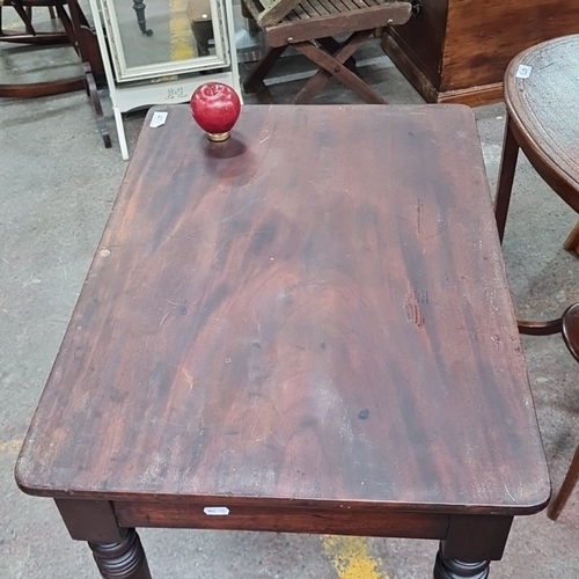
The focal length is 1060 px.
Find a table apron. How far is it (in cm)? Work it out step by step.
Location: (283, 520)
Opposite edges: (116, 513), (447, 527)
Size in pixels = sqrt((447 - 116)^2 + (527 - 513)^2) = 331 px
Real size: about 52.1 cm
Depth = focal length * real size / size in pixels = 1060 * 52.1 / 331 = 166.8 cm
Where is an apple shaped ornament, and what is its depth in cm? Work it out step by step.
Location: (215, 109)
Opposite edges: (210, 82), (221, 140)
Size in pixels = sqrt((221 - 210)^2 + (140 - 82)^2) = 59 px
Real size: about 12.0 cm
Depth = focal length * real size / size in pixels = 1060 * 12.0 / 59 = 215.6 cm
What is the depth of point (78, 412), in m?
1.692
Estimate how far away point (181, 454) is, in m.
1.629
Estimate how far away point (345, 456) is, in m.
1.623
